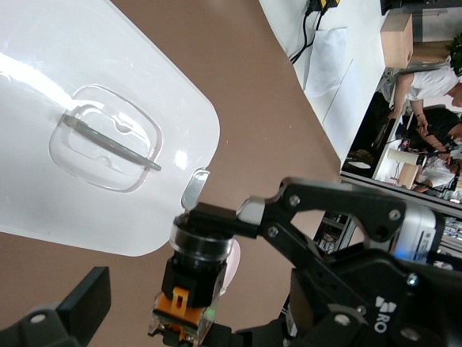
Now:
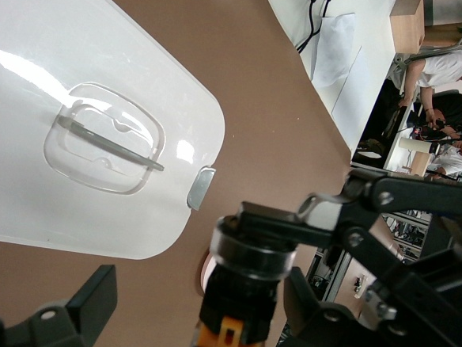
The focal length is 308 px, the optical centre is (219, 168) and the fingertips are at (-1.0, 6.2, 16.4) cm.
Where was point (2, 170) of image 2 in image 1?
[10, 165]
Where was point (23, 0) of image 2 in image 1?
[37, 7]
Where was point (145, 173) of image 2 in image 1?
[143, 172]
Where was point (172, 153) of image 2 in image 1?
[169, 154]
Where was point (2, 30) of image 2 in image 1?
[17, 34]
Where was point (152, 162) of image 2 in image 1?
[150, 162]
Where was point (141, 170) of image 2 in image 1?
[139, 170]
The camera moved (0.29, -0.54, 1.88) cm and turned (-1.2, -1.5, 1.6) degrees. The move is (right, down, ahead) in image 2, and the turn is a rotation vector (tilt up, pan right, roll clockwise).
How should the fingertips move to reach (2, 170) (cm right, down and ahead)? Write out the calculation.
In image 1: (10, 165)
Lens distortion: small
Without the rotation = (10, 165) rotated by (1.2, 1.5, -1.6) degrees = (21, 164)
Disparity in x = 21 − 2 = 19 px
Pixels from centre = 21 − 219 = -198 px
Depth = (focal length × move right − pixels from centre × move ahead) ÷ disparity = (308 × 0.29 − (-198) × 1.88) ÷ 19 = (89.32 − (-372.24)) ÷ 19 = 461.56 ÷ 19 = 24.3 cm
Right of the camera ≈ -17.3 cm
Down from the camera ≈ 0.1 cm
Offset = (right, down, depth) − fingertips = (-17.3, 0.1, 24.3) − (-1.0, 6.2, 16.4) = (-16.3, -6.1, 7.9) cm
Would the fingertips close on that exact spot? no
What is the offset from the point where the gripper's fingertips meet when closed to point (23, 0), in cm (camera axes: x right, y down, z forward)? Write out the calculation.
In image 1: (37, 7)
Lens distortion: small
Without the rotation = (37, 7) rotated by (1.2, 1.5, -1.6) degrees = (41, 6)
Disparity in x = 41 − 23 = 18 px
Pixels from centre = 41 − 219 = -178 px
Depth = (focal length × move right − pixels from centre × move ahead) ÷ disparity = (308 × 0.29 − (-178) × 1.88) ÷ 18 = (89.32 − (-334.64)) ÷ 18 = 423.96 ÷ 18 = 23.6 cm
Right of the camera ≈ -15.2 cm
Down from the camera ≈ -13.1 cm
Offset = (right, down, depth) − fingertips = (-15.2, -13.1, 23.6) − (-1.0, 6.2, 16.4) = (-14.2, -19.3, 7.2) cm
Would the fingertips close on that exact spot? no
